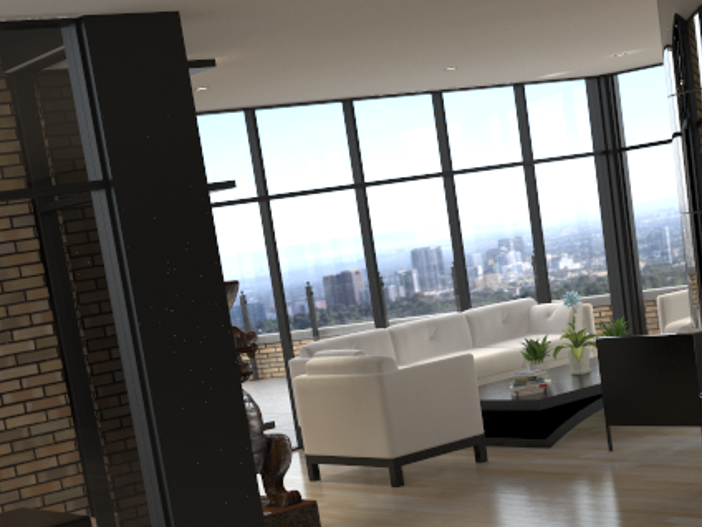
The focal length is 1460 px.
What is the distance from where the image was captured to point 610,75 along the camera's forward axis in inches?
562

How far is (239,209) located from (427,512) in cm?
409

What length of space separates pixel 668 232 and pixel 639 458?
5382 mm

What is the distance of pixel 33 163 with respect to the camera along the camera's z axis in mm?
6460

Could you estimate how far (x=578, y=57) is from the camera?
12158 mm

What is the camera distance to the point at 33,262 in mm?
6414

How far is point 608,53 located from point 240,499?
6648 mm

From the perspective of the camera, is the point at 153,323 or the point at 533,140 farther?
the point at 533,140

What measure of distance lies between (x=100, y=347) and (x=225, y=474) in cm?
84

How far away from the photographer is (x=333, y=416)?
9.85m

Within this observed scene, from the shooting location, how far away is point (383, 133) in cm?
1275

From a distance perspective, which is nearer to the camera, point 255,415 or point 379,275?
point 255,415

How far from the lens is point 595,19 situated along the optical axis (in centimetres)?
974

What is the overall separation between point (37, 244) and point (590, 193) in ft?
28.2

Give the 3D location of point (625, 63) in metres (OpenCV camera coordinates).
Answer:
(2.43, -1.73, 13.49)

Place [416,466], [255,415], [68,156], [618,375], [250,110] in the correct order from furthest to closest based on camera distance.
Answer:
[250,110]
[416,466]
[618,375]
[255,415]
[68,156]

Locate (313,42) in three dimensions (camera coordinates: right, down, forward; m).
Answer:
(-0.21, -1.23, 8.65)

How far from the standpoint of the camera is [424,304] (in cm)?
1289

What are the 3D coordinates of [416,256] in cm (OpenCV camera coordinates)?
(57, -5, 1287)

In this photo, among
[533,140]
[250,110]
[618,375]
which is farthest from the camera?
[533,140]

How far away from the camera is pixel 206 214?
684 cm

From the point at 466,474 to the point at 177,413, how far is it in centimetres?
331

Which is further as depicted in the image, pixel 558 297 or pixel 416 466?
pixel 558 297
